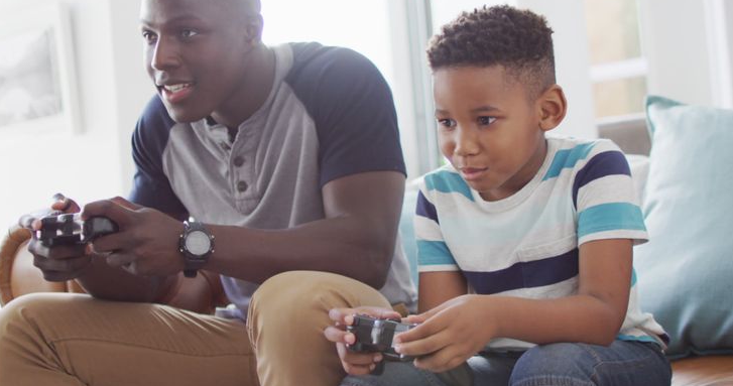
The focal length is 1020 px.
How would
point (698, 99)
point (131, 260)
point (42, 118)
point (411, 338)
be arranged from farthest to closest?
point (42, 118)
point (698, 99)
point (131, 260)
point (411, 338)

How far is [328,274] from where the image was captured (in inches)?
54.2

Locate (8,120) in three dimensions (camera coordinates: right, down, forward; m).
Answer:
(-1.22, -0.25, 3.50)

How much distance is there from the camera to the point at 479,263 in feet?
4.53

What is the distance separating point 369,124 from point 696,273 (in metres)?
0.60

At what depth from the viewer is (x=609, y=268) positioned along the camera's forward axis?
124 cm

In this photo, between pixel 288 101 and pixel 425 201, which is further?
pixel 288 101

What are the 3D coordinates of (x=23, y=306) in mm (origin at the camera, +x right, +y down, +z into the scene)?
(-523, 174, 1569)

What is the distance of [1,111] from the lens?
3526mm

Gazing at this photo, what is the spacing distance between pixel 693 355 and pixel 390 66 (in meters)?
2.50

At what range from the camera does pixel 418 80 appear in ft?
13.4

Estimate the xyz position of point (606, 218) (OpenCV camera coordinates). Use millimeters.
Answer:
(298, 31, 1270)

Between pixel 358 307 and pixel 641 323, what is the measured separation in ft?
1.23

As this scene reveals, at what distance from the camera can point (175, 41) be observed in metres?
1.64

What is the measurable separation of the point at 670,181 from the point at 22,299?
1.15m

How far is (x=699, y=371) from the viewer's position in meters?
1.57

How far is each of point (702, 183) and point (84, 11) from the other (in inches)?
81.0

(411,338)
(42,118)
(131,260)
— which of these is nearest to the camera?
(411,338)

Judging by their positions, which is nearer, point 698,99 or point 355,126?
point 355,126

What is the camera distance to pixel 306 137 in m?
1.67

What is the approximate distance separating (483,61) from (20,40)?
8.09 ft

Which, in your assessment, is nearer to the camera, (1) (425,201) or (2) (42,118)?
(1) (425,201)

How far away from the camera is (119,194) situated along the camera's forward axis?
3.06 m
